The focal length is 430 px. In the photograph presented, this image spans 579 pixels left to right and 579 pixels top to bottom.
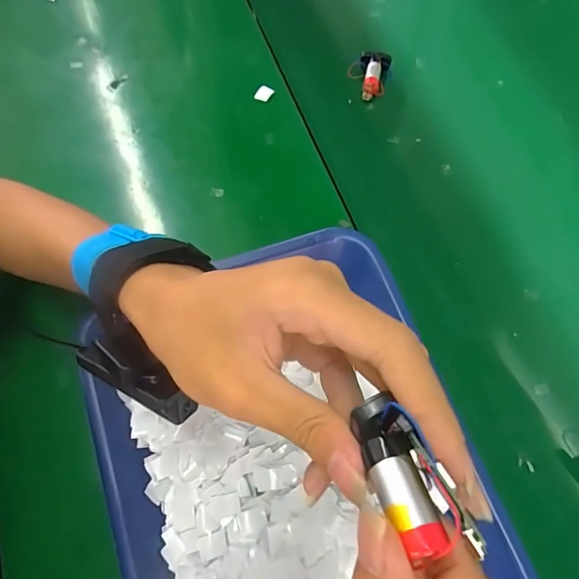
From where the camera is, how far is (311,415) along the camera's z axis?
0.15m

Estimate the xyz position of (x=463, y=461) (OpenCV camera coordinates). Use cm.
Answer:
(5.3, 5.2, 12.8)

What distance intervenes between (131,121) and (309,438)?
41.7 centimetres

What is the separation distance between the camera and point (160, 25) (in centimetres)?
52.1

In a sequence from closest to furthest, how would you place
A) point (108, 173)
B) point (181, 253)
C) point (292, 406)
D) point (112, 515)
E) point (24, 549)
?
1. point (292, 406)
2. point (181, 253)
3. point (112, 515)
4. point (24, 549)
5. point (108, 173)

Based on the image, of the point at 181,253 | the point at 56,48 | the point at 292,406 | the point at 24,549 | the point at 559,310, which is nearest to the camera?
the point at 292,406

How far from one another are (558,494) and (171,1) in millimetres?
662

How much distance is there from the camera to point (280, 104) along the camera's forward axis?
466 mm

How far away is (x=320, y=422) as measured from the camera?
0.488ft

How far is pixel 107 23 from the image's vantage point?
0.52 m

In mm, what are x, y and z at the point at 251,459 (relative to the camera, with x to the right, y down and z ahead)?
(-28, 125, 311)

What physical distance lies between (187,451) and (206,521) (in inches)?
1.98

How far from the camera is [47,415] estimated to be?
35.3 centimetres

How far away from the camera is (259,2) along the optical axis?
76.1cm

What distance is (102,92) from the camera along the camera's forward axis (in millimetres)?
468

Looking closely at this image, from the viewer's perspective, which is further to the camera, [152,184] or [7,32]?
[7,32]

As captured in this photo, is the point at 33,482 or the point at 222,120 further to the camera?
the point at 222,120

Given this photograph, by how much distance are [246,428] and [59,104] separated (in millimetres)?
385

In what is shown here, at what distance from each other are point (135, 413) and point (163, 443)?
31 millimetres

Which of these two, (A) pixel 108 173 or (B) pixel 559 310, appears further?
(A) pixel 108 173

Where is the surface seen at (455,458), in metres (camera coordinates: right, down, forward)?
(0.050, 0.052, 0.128)

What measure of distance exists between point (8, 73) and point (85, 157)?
14.2cm

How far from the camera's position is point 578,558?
0.34 metres
